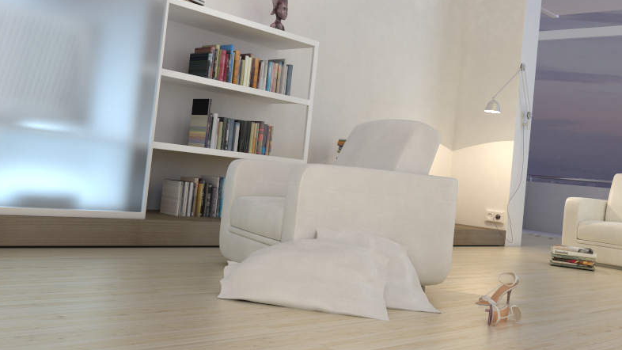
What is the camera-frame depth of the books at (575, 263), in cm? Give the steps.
Edges: (550, 260), (594, 266)
True size parallel to the image plane ~ 35.5 cm
Size in pixels = sqrt((594 - 550)**2 + (266 - 260)**2) = 44 px
Focal length ~ 700 px
Depth = focal length * true size / size in pixels = 700 * 35.5 / 44 = 564.8 cm
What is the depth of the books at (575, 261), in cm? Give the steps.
Edges: (550, 260), (594, 264)
True size parallel to the image plane ~ 35.2 cm
Size in pixels = sqrt((594 - 550)**2 + (264 - 260)**2) = 44 px
Depth = focal length * true size / size in pixels = 700 * 35.2 / 44 = 560.0 cm
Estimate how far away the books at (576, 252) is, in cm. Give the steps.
Edges: (551, 249), (596, 255)
True size parallel to the image plane ~ 36.8 cm
Size in pixels = sqrt((596 - 551)**2 + (255 - 249)**2) = 45 px
Depth = focal length * true size / size in pixels = 700 * 36.8 / 45 = 572.4 cm
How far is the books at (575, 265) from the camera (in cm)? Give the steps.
Edges: (550, 260), (594, 266)
True size parallel to the image plane ~ 35.8 cm
Size in pixels = sqrt((594 - 550)**2 + (266 - 260)**2) = 44 px
Depth = focal length * true size / size in pixels = 700 * 35.8 / 44 = 569.5 cm
